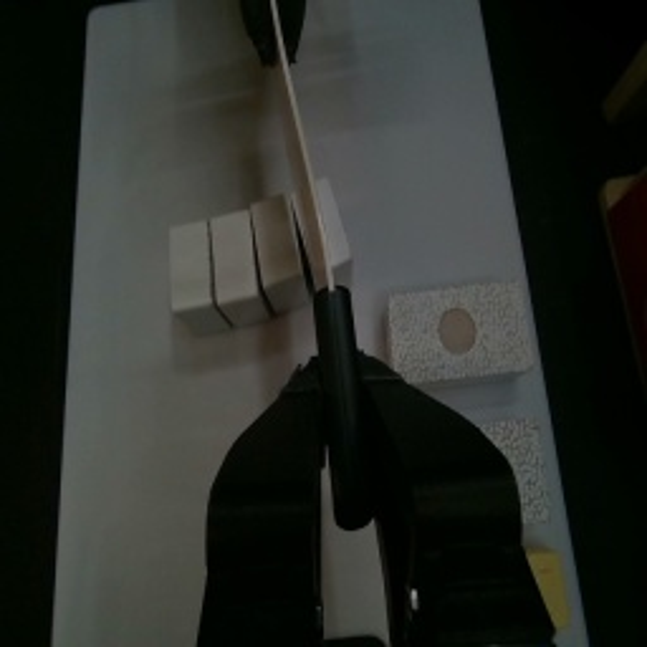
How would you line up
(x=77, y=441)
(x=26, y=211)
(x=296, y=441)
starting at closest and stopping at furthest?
(x=296, y=441) < (x=77, y=441) < (x=26, y=211)

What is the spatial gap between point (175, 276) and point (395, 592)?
0.15 m

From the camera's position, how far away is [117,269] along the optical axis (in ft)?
0.81

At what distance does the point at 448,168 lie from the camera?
25.2 cm

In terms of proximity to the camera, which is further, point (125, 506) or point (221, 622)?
point (125, 506)

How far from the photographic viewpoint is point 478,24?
27.6 centimetres

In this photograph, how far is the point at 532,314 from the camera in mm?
228

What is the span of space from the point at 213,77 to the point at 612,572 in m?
0.33

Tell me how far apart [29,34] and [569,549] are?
0.44 metres

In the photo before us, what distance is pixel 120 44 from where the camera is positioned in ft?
0.94

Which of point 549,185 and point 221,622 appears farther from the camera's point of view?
point 549,185

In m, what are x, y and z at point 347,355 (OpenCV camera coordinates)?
(0.006, 0.007, 0.112)

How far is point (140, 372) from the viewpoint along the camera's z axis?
0.763ft

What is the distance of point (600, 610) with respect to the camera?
0.20 meters

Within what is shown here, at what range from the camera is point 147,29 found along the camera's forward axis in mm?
289

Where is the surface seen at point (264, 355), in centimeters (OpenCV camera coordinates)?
(-3.6, 1.5, 23.1)

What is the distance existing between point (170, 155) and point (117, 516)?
0.560 feet
